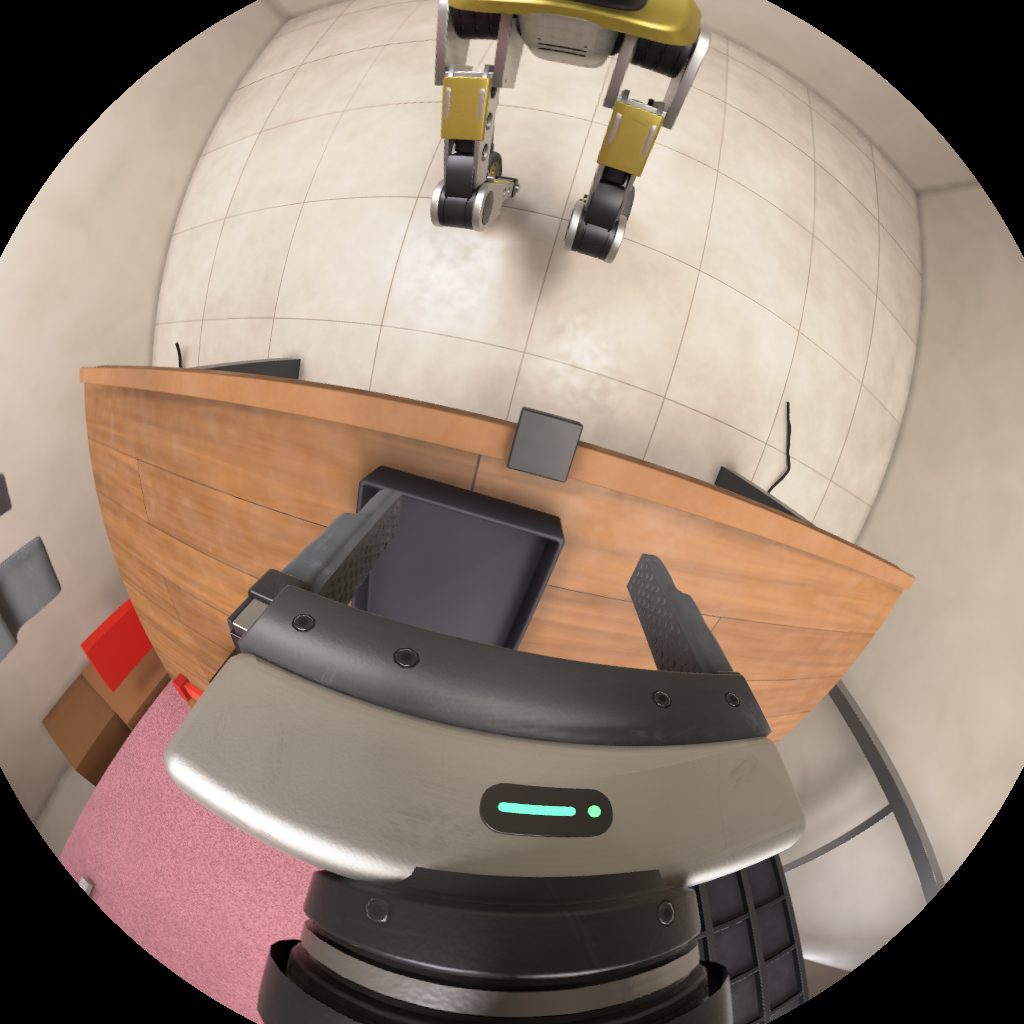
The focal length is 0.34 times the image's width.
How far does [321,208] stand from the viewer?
0.710 m

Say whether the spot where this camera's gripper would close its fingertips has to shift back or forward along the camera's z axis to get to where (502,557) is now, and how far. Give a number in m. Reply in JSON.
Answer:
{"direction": "forward", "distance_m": 0.184}

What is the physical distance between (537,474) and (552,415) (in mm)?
49

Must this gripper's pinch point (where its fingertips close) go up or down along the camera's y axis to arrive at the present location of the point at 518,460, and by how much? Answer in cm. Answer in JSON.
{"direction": "up", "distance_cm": 5.5}

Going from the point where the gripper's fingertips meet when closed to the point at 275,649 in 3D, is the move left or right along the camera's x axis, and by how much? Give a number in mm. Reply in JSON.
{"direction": "left", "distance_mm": 45}

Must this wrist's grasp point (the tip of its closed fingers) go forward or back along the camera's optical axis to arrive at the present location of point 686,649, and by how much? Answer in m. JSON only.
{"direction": "back", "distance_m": 0.055}

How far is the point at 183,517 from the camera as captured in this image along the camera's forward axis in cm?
34.9

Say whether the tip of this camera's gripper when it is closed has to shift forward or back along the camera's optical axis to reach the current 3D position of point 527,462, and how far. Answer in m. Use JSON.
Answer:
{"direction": "forward", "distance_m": 0.119}

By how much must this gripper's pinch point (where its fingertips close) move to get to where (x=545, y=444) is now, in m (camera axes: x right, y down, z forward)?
(0.022, -0.066, 0.112)

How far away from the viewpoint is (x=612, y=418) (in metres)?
0.991

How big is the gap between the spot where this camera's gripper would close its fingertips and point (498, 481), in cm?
16.4

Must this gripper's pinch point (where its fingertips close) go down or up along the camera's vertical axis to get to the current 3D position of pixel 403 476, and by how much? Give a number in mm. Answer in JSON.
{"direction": "up", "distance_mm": 46}

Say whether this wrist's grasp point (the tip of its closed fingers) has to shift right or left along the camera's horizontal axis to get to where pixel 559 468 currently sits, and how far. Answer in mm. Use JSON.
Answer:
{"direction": "right", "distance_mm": 34}

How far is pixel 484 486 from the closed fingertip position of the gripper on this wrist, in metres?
0.167

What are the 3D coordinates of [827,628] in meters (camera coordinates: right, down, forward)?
(0.530, 0.196, 0.383)

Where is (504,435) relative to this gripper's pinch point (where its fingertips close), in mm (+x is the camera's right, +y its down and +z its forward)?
(-10, -77, 129)

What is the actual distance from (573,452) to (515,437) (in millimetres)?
47

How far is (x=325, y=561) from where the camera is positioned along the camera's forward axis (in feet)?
0.291

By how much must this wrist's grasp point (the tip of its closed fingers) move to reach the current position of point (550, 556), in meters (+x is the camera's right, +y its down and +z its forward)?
(0.029, 0.025, 0.146)

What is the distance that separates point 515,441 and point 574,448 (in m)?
0.047
